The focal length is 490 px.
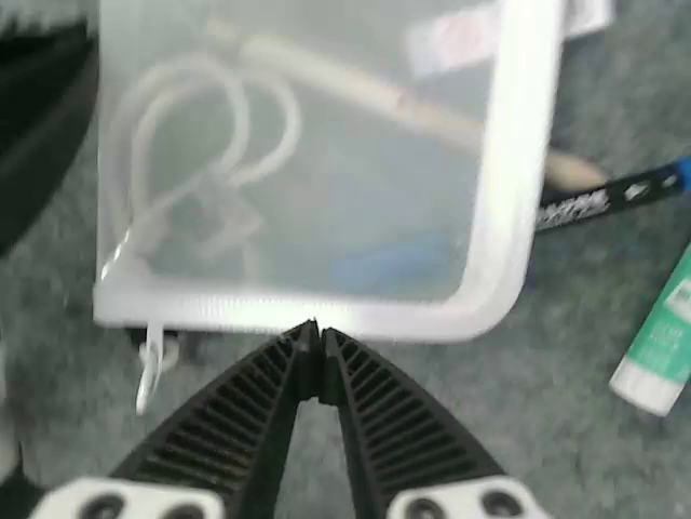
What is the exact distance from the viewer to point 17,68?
12.5 cm

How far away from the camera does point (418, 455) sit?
0.09 meters

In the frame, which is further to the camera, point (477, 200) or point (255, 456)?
point (477, 200)

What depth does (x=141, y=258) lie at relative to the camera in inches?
6.94

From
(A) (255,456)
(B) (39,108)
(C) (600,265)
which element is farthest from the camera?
(C) (600,265)

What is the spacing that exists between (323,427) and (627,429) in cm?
11.4

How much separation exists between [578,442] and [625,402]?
2.3 centimetres

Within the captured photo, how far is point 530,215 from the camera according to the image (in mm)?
164

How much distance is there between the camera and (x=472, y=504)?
0.07 metres

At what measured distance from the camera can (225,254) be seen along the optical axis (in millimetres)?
175

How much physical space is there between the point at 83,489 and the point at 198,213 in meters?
0.11

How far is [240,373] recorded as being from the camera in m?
0.11

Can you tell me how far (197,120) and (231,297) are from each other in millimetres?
63

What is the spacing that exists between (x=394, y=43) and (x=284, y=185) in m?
0.06

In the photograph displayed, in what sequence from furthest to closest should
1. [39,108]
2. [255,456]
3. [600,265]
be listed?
[600,265]
[39,108]
[255,456]

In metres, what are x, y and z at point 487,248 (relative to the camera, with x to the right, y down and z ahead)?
(0.046, -0.004, 0.169)

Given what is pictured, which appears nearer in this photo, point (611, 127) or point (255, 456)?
point (255, 456)

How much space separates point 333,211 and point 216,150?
0.04 metres

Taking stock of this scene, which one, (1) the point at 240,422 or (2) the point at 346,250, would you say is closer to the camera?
(1) the point at 240,422

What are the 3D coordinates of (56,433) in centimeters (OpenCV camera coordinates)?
(-11.8, 6.9, 19.3)

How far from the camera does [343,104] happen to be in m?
0.16

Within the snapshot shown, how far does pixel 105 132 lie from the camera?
169mm

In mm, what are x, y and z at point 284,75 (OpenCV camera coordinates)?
(-23, -61, 162)
